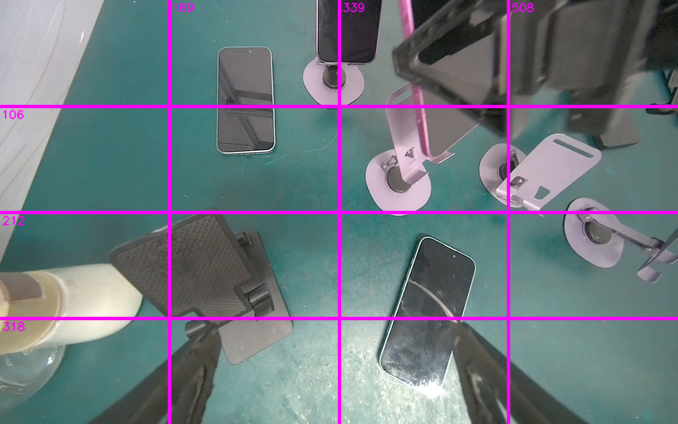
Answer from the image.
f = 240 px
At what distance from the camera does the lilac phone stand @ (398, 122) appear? 21.4 centimetres
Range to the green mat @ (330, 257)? 27.9 centimetres
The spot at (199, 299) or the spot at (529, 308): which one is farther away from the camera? the spot at (529, 308)
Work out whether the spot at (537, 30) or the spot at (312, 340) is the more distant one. the spot at (312, 340)
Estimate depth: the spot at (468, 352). 8.4 centimetres
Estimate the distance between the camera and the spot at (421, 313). 26.7 centimetres
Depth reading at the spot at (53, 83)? 30.2 centimetres
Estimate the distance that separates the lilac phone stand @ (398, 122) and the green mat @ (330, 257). 15.6 centimetres
